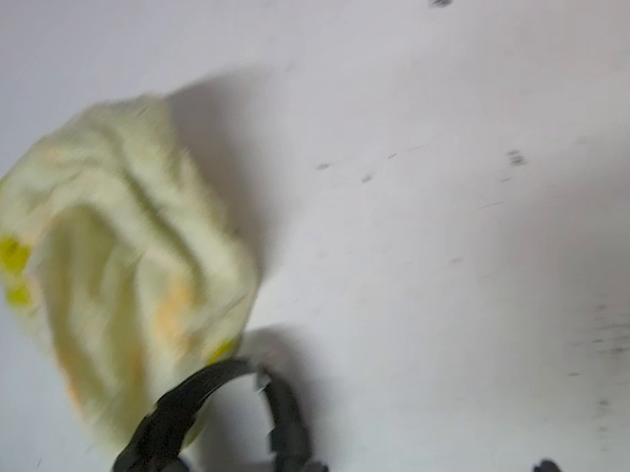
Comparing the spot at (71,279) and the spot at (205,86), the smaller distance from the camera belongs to the spot at (71,279).
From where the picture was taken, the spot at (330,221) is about 9.6 in away.
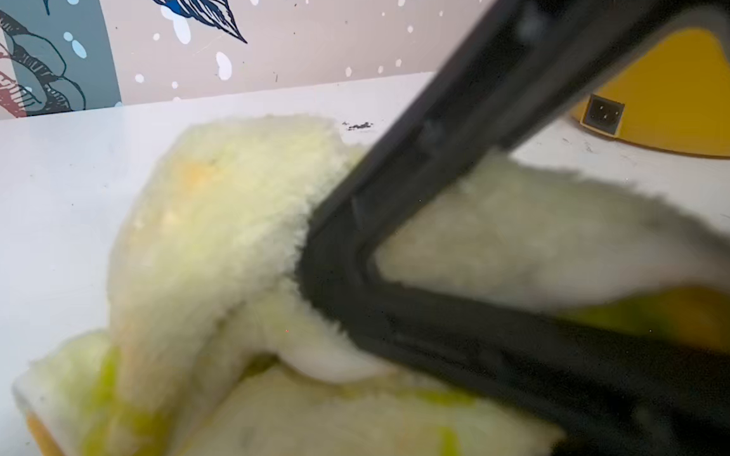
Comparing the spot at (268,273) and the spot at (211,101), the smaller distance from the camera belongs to the spot at (268,273).
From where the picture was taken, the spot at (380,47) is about 22.5 in away.
